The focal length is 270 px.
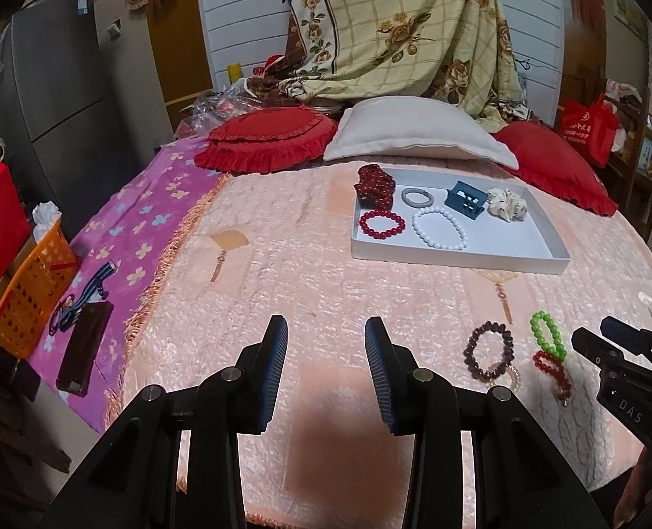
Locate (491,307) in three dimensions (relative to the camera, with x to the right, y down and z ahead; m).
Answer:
(0.198, 0.052, 0.277)

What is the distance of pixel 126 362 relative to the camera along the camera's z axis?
0.798 feet

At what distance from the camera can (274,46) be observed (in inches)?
35.94

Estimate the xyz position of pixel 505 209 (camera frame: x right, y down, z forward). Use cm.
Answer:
(29.7, -8.9, 37.0)

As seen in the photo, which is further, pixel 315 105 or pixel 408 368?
pixel 315 105

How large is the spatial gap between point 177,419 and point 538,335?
34.7cm

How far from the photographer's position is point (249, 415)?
0.067 m

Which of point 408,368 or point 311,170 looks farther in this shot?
point 311,170

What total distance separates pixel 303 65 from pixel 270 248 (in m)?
0.944

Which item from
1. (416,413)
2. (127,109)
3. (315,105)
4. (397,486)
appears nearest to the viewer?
(416,413)

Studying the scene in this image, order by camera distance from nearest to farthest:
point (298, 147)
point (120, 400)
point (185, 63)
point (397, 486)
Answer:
point (397, 486) < point (120, 400) < point (298, 147) < point (185, 63)

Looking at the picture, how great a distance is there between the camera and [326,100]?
32.53 inches

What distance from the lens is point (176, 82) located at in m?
1.019

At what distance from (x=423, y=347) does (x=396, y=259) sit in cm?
12.5

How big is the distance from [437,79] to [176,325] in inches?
45.00

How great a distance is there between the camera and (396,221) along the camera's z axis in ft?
1.304

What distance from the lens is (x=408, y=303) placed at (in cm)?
29.5

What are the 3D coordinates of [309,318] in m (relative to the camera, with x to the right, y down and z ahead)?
(-0.018, 0.059, 0.292)

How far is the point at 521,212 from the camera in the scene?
36.4 centimetres

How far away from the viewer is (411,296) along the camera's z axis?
0.987ft

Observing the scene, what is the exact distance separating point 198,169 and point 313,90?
1.666 ft

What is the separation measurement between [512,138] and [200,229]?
77.6 cm

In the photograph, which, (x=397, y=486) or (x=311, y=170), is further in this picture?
(x=311, y=170)
